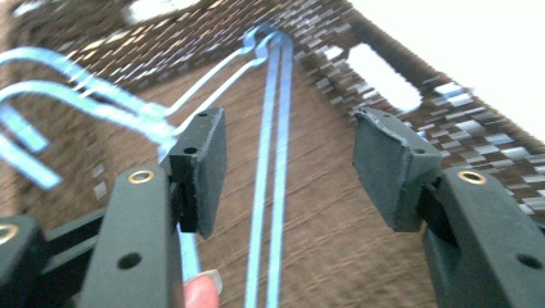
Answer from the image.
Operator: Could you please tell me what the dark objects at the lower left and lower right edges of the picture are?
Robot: They are the jaws of a gripper.
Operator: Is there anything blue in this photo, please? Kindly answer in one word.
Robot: Yes
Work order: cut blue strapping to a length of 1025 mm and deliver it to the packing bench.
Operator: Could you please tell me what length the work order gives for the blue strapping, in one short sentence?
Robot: The work order gives a length of 1025 mm.
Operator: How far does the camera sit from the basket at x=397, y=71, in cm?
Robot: approximately 21.3 cm
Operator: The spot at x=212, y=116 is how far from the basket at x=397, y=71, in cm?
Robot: approximately 16.8 cm
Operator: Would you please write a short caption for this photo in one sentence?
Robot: A gripper reaches over a brown woven surface with light blue strips running across it.
